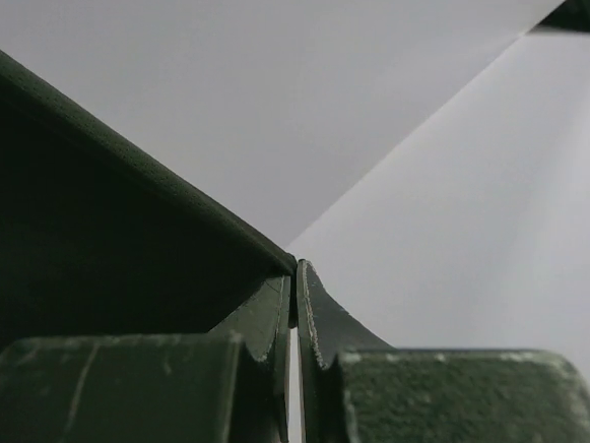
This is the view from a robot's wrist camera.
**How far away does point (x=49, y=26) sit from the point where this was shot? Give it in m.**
It's roughly 0.506 meters from the lens.

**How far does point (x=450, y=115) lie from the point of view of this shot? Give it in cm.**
Maybe 66.5 centimeters.

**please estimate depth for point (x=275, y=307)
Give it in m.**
I'd say 0.100 meters.

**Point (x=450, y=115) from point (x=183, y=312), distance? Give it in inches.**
roughly 24.6 inches

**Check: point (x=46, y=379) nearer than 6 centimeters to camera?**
Yes.

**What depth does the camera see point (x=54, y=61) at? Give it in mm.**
It's about 538 millimeters away.

